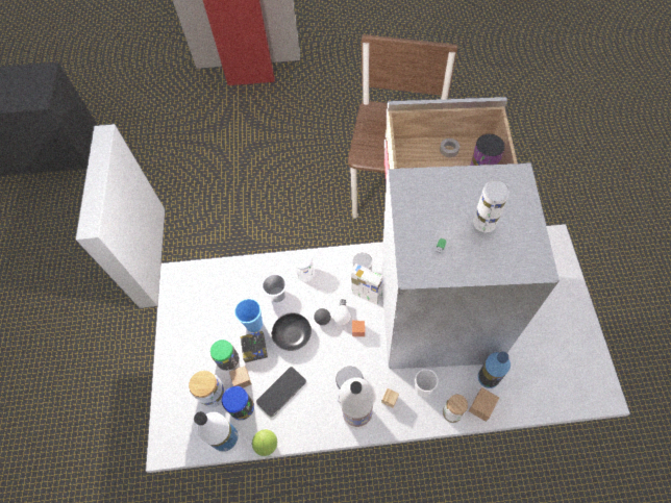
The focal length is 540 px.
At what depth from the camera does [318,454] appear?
2333 millimetres

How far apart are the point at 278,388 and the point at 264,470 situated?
0.86m

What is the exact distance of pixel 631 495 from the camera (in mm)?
2179

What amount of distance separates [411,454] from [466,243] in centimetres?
143.1

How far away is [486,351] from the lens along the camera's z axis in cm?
153.6

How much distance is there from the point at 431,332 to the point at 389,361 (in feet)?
0.86

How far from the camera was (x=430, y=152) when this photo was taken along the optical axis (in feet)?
4.94

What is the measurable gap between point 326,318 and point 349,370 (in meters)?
0.18

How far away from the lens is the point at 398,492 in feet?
7.35

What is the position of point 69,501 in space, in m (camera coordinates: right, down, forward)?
(-1.108, 1.044, 2.300)

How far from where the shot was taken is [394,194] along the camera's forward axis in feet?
4.17

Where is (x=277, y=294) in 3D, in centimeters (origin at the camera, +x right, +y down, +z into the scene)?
(-19.1, 14.2, 179.7)

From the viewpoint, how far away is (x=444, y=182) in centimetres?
128.2

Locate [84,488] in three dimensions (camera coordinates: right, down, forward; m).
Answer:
(-1.054, 1.002, 2.321)

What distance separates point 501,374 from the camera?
4.871ft

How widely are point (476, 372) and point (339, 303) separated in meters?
0.48

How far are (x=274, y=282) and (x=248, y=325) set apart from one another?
0.615 ft

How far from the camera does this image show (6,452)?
241.3cm
